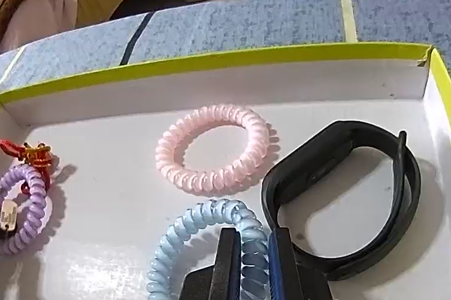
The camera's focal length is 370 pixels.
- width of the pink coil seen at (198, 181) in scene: 5.0 cm.
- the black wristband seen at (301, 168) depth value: 14.2 cm.
